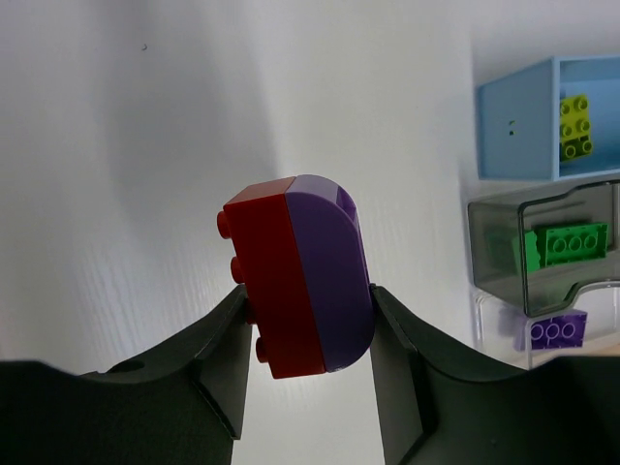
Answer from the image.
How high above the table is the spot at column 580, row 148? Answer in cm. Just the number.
2.5
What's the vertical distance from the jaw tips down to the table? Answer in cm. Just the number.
13.0
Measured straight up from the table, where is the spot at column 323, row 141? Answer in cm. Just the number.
0.0
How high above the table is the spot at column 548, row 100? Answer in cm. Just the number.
6.9
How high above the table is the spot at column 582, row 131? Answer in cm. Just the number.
2.7
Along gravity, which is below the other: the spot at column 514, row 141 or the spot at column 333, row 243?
spot at column 514, row 141
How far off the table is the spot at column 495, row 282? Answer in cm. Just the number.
2.9
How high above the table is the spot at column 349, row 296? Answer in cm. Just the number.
16.2
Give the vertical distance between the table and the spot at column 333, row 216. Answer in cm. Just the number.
16.5
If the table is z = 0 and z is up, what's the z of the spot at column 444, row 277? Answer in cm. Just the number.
0.0
